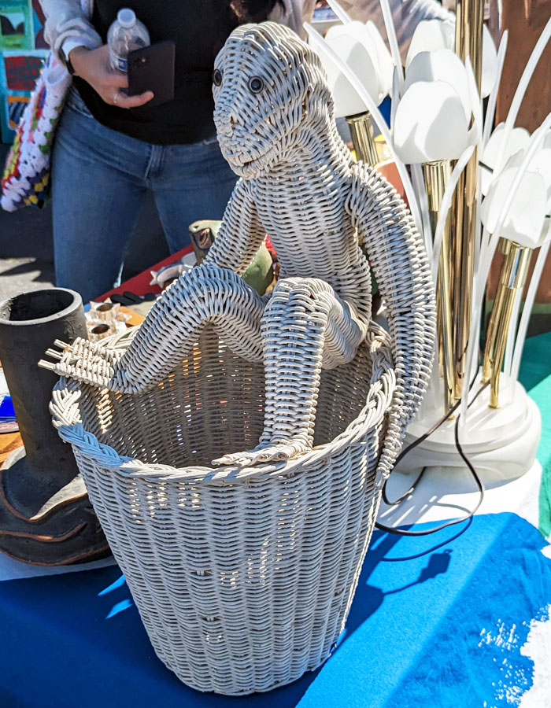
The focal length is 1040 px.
Question: Measured side to side, is the clear bottle with water at (125, 38) larger than 1 inch? Answer in JSON.
Answer: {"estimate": true}

Question: teleop here, will the wicker basket at (232, 526) fit between the pads at 6 inches open? Answer in JSON.
Answer: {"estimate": false}

Question: width of the wicker dinosaur figure at (305, 245)? (in inches) Answer in JSON.
Answer: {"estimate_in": 13.3}

